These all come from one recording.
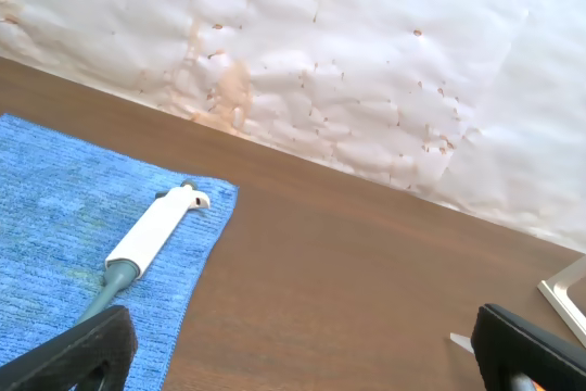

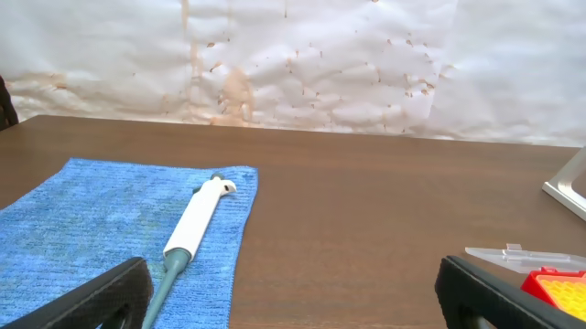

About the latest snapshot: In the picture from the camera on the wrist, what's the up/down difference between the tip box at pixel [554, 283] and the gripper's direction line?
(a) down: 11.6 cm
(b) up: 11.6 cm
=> (a)
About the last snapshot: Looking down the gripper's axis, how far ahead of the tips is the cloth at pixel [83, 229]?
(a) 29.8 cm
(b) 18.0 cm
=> (b)
